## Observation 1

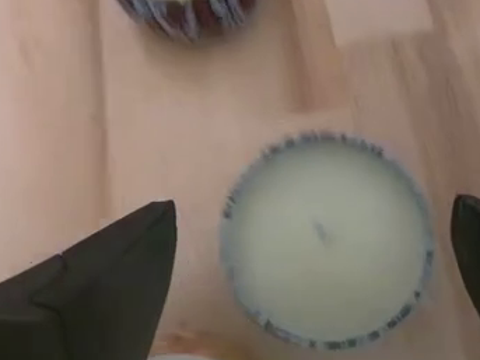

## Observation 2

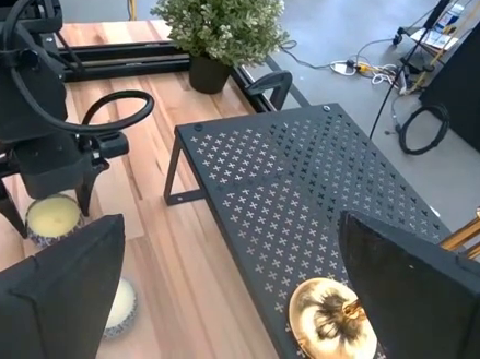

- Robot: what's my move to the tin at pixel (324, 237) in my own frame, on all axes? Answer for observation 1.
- right 0.2 inches / down 0.7 inches / forward 0.7 inches
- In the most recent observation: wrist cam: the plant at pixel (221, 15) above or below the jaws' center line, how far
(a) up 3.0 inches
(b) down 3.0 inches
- a
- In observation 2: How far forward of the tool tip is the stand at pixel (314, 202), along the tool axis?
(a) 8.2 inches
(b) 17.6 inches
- a
